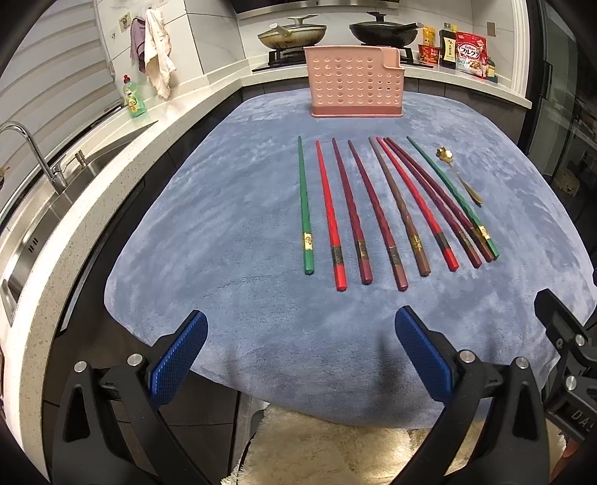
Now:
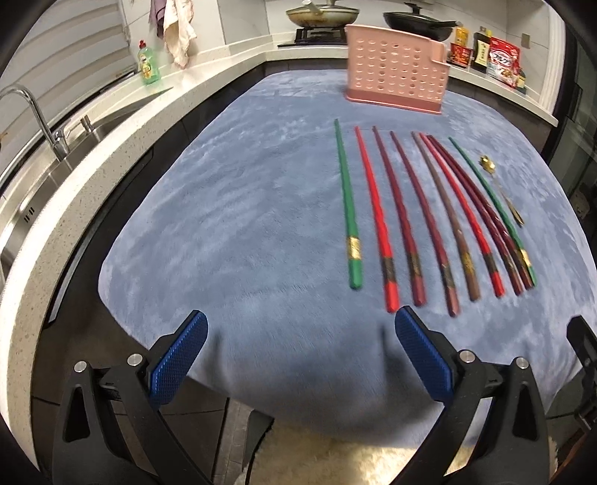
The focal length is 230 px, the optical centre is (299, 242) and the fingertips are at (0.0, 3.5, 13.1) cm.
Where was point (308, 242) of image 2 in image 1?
[271, 241]
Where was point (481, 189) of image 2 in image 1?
[436, 178]
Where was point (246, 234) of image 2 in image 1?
[222, 241]
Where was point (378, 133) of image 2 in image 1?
[337, 143]
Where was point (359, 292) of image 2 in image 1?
[311, 276]
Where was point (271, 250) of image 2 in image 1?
[241, 251]
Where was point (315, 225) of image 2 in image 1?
[277, 227]
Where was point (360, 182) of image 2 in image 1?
[317, 188]
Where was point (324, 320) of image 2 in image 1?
[283, 300]
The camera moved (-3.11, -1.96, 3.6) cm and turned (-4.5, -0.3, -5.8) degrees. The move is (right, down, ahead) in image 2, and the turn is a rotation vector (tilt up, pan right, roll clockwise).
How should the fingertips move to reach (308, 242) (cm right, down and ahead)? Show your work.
Match in image 1: (271, 241)
Lens distortion: small
Without the rotation = (271, 241) rotated by (4.5, 0.3, 5.8) degrees = (273, 220)
Disparity in x = 273 − 308 = -35 px
Pixels from centre = 273 − 299 = -26 px
Depth = (focal length × move right − pixels from centre × move ahead) / disparity = (230 × (-3.11) − (-26) × 3.6) / (-35) = (-715.3 − (-93.6)) / (-35) = -621.7 / (-35) = 17.8 cm
Right of the camera = (x − centre x) × depth / focal length = (308 − 299) × 17.8 / 230 = 0.7 cm
Down from the camera = (y − centre y) × depth / focal length = (242 − 242) × 17.8 / 230 = 0.0 cm
Offset = (right, down, depth) − fingertips = (0.7, 0.0, 17.8) − (0.0, 3.5, 13.1) = (0.7, -3.5, 4.7) cm
If I closed now, would that point be between the fingertips? no
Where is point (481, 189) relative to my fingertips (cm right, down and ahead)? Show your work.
Match in image 1: (436, 178)
Lens distortion: too large to triangulate
Depth ≈ 20.0 cm
Right of the camera ≈ 21.3 cm
Down from the camera ≈ -6.1 cm
Offset = (right, down, depth) − fingertips = (21.3, -6.1, 20.0) − (0.0, 3.5, 13.1) = (21.3, -9.6, 6.9) cm
If I closed now, would that point be between the fingertips? no
